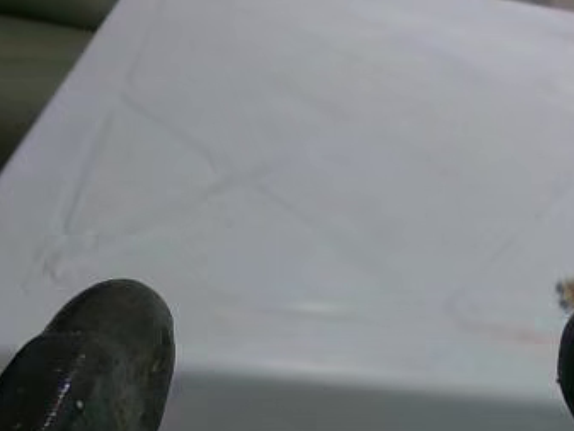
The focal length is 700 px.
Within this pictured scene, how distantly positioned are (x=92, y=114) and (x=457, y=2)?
619 mm

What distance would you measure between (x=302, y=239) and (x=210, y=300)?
6.3 centimetres

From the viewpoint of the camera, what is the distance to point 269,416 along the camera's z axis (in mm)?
203

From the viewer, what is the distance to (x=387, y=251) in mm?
288

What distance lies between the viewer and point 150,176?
314mm

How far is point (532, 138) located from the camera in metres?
0.460

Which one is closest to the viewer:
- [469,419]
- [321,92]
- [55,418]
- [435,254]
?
[55,418]

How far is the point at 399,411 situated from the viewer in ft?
0.685

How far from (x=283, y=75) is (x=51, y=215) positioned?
0.255m

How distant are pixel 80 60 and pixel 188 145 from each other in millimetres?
130

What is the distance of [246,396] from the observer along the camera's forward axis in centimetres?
20.0

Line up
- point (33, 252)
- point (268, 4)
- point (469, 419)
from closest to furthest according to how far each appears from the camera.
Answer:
point (469, 419) → point (33, 252) → point (268, 4)

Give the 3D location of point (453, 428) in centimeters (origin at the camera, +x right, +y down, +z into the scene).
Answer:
(5.3, 6.8, 21.3)

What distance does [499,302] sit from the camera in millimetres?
267

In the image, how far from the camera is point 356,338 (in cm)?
23.0

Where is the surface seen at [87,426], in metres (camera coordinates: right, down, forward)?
(-0.020, 0.021, 0.069)

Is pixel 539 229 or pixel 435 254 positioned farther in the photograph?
pixel 539 229

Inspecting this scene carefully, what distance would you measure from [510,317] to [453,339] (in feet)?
0.106

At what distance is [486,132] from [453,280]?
0.672 feet

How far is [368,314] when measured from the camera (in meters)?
0.244

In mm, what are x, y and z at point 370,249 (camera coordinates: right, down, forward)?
(36, 14, 287)

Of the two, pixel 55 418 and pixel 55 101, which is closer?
pixel 55 418

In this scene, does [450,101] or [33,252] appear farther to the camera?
[450,101]
